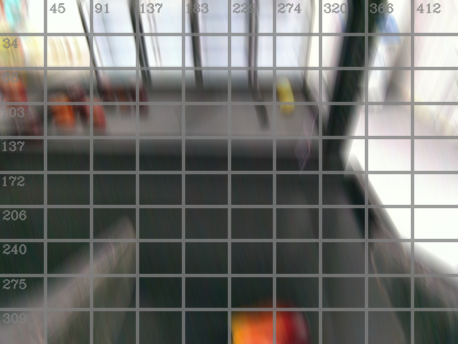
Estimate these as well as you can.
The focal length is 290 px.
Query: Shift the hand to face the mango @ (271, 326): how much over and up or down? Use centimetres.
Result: right 5.7 cm / down 34.9 cm
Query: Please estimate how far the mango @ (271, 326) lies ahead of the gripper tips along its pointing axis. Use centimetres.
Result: about 18.5 cm
